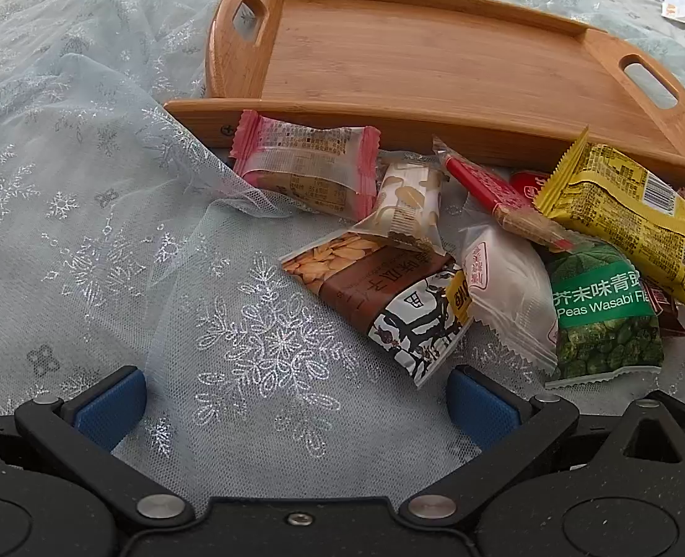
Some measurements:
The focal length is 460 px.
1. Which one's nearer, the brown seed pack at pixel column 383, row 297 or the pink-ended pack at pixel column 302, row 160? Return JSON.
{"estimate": "brown seed pack"}
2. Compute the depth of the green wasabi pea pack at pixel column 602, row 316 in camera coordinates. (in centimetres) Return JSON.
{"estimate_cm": 14.9}
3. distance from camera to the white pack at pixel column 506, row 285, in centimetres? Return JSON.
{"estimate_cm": 14.5}
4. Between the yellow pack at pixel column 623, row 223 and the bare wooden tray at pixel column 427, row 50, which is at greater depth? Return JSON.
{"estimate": "bare wooden tray"}
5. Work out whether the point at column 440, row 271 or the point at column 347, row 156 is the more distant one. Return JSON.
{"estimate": "point at column 347, row 156"}
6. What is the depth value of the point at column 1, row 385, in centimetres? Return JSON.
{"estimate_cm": 12.9}
